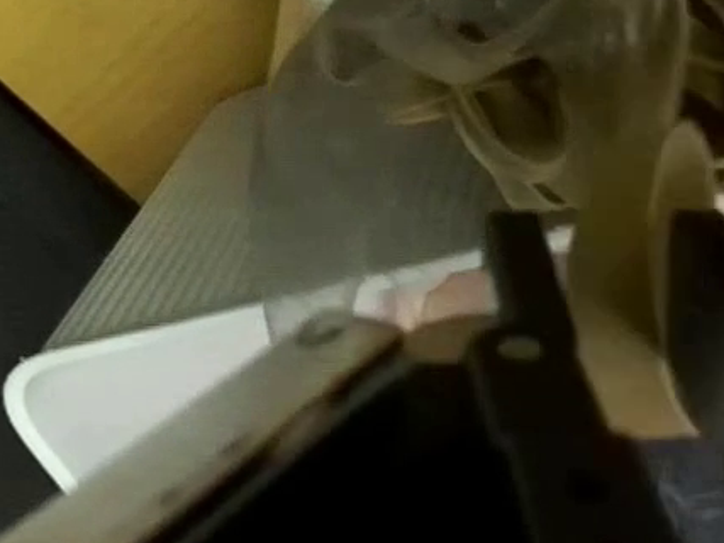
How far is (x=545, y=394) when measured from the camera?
0.372ft

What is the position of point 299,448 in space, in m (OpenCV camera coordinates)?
(-0.005, 0.015, 0.110)

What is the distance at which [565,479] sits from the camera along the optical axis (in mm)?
99

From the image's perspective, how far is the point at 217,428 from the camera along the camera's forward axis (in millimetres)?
115

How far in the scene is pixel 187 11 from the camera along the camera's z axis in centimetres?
46.0

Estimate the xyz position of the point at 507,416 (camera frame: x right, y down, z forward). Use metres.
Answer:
(0.013, 0.013, 0.110)

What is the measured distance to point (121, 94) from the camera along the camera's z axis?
0.493 metres

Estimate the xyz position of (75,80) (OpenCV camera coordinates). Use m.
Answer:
(-0.114, -0.076, 0.494)

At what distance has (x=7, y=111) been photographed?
52.3 cm

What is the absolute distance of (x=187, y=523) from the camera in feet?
0.331

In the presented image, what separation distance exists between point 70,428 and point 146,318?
0.061 m

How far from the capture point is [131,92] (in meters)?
0.491

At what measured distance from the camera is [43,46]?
488 mm

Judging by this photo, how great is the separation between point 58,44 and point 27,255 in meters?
0.092
